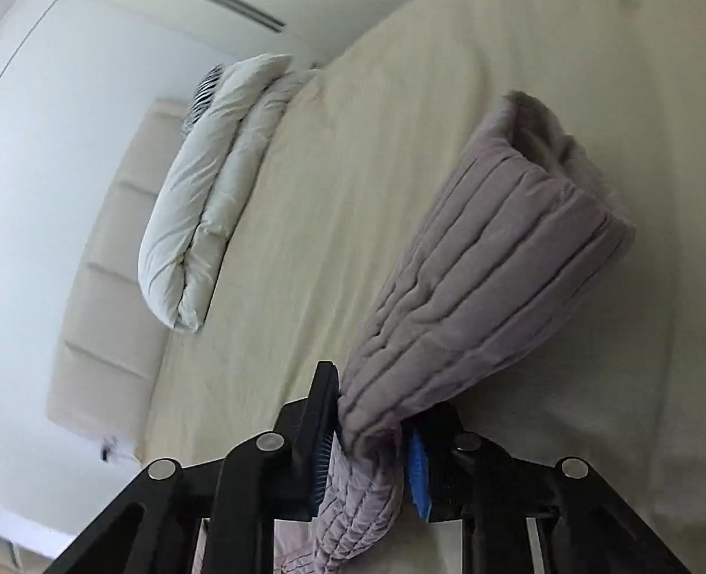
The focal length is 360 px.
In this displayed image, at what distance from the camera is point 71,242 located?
5.163 feet

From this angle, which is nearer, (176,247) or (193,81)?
(176,247)

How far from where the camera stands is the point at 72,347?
154.8 cm

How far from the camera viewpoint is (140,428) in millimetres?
1711

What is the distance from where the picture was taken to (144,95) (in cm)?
166.7

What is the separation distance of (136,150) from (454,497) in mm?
2230

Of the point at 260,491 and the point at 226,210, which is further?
the point at 226,210

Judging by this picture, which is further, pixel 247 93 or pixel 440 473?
pixel 247 93

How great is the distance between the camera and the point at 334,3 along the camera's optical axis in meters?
1.14

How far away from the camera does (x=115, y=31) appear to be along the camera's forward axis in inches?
57.41

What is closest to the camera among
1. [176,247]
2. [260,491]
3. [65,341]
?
[260,491]

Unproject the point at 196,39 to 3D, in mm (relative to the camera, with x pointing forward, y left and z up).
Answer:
(1530, 907, 1397)

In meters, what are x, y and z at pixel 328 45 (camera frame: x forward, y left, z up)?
(1.422, 0.129, 1.149)

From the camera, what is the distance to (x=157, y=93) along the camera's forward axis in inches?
67.19

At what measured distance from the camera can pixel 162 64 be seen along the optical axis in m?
1.69

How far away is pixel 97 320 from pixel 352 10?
196.9 centimetres

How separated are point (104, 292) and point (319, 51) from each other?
167.3cm

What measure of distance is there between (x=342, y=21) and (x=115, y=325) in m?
1.88

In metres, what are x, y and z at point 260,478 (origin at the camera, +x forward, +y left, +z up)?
(0.064, 0.019, -0.039)

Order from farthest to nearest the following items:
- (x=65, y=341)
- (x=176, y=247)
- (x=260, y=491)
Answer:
1. (x=65, y=341)
2. (x=176, y=247)
3. (x=260, y=491)

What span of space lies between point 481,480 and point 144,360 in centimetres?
205.3

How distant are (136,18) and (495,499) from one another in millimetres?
2439

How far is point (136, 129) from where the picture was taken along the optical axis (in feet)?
5.51
